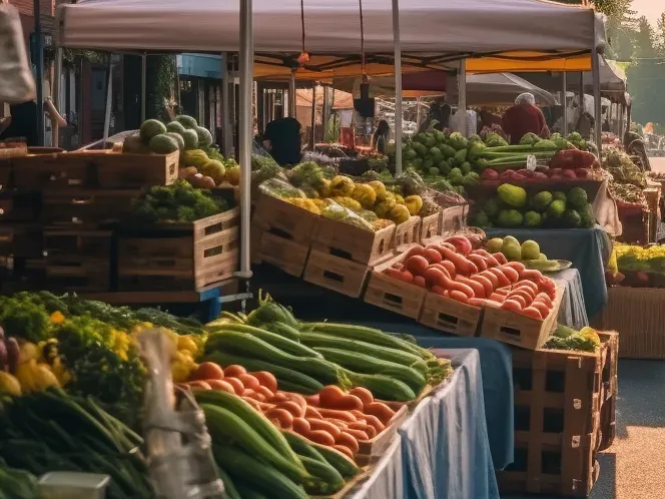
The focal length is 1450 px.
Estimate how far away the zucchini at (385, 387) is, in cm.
528.1
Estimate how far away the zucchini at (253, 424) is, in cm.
404.3
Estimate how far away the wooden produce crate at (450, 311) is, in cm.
739.1
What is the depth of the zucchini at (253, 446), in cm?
390.6
